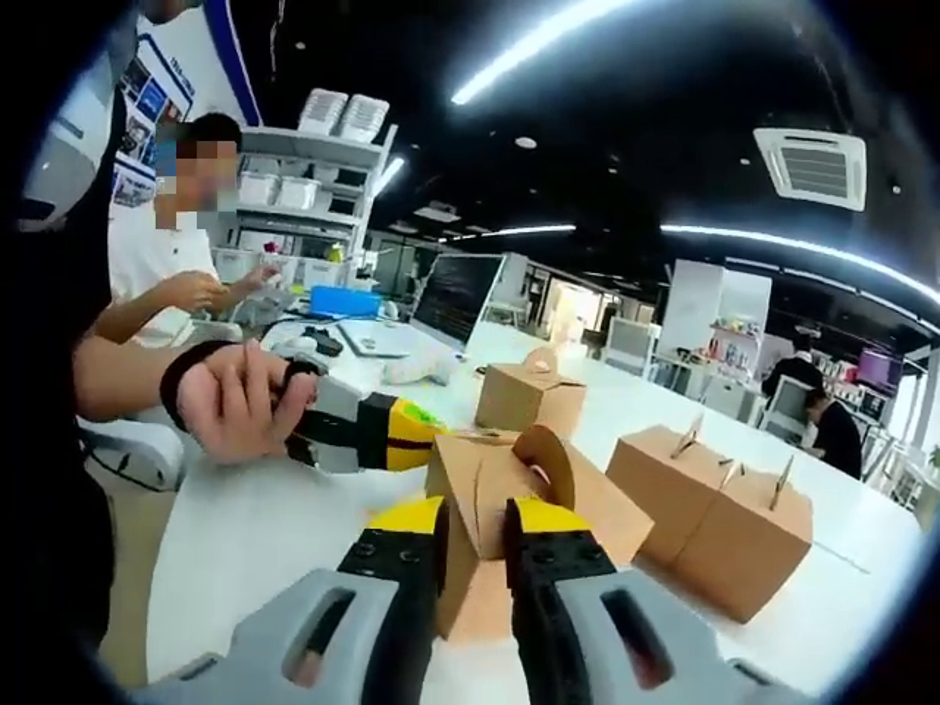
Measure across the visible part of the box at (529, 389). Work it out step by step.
Physical size ≈ 12.9 cm
Edge pixels: (483, 384), (584, 396)
Apparent size = √((584 - 483)² + (396 - 384)²) = 102 px
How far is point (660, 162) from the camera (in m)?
2.190
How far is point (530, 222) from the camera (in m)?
5.020
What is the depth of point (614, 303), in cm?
498.0
